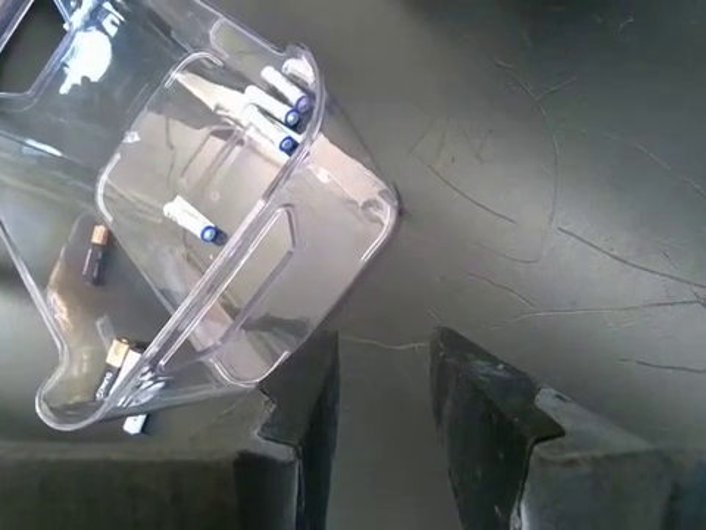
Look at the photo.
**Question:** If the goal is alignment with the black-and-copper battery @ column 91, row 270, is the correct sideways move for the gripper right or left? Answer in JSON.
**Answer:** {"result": "left"}

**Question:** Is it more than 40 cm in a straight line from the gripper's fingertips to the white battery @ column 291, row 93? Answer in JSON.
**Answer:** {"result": false}

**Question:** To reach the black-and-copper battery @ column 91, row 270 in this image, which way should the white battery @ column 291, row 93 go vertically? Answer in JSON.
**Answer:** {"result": "down"}

